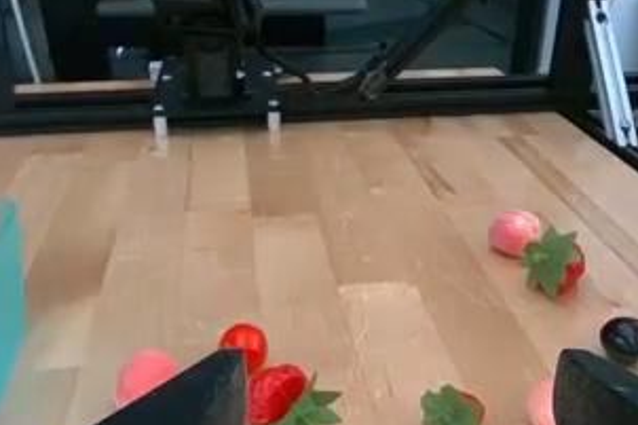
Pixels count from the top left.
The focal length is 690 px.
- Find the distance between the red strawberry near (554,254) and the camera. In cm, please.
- About 40 cm.
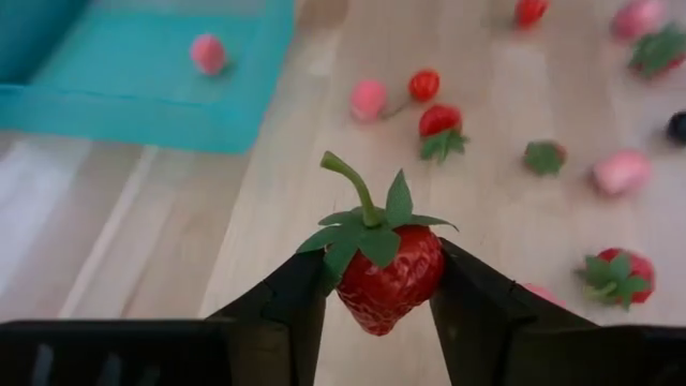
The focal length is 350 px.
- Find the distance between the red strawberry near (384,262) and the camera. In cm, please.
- About 8 cm.
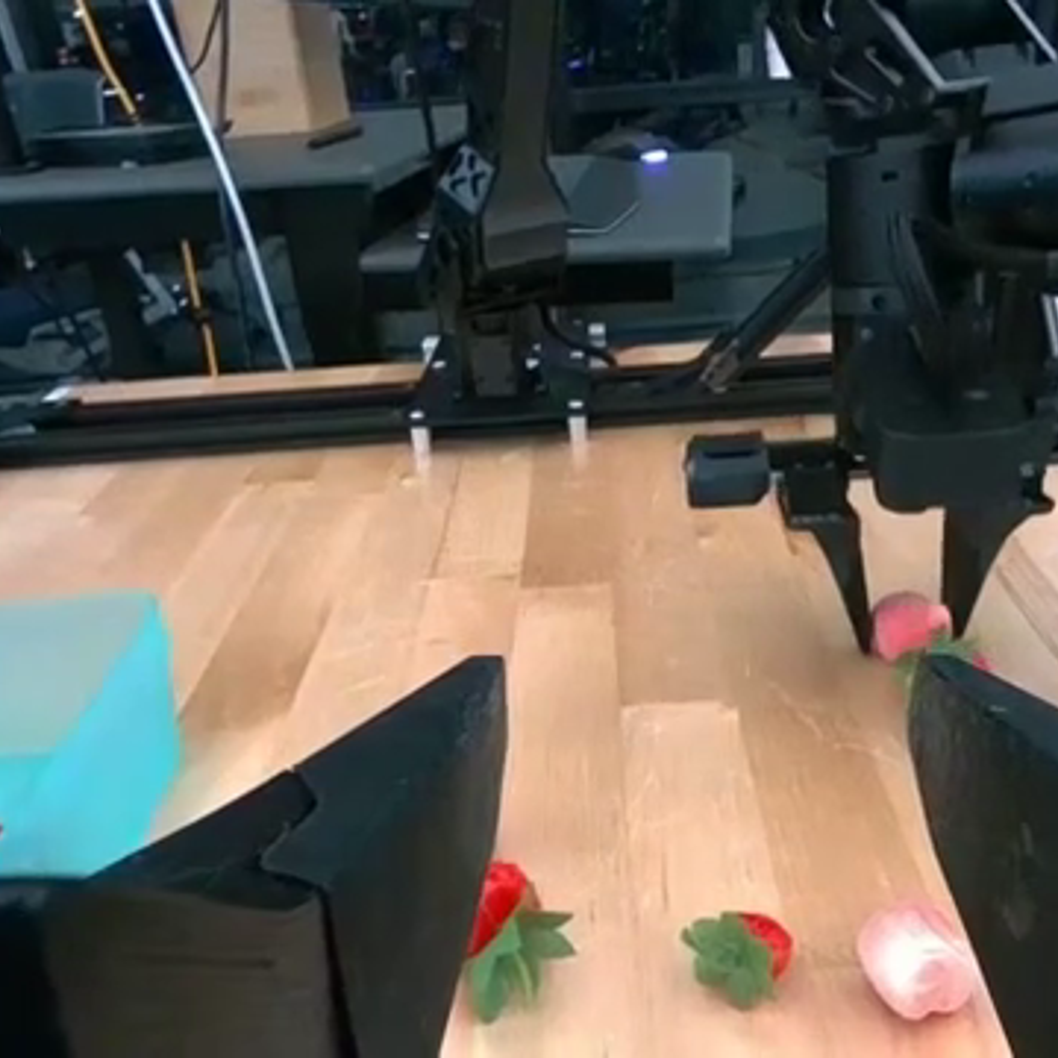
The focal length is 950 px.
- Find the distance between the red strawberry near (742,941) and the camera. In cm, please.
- About 27 cm.
